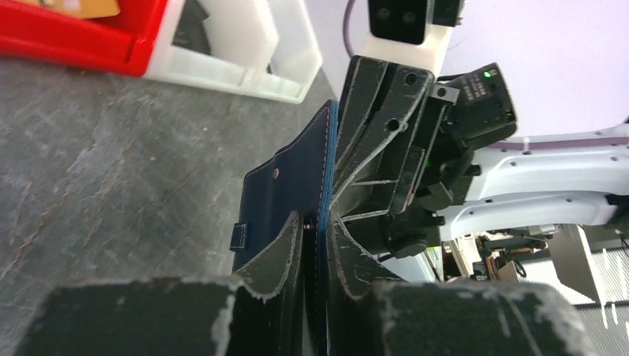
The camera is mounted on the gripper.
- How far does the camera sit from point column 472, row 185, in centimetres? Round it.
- ~35 centimeters
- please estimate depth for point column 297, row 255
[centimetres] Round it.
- ~10 centimeters
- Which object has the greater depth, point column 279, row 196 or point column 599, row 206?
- point column 599, row 206
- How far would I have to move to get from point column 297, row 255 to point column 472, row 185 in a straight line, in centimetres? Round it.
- ~30 centimeters
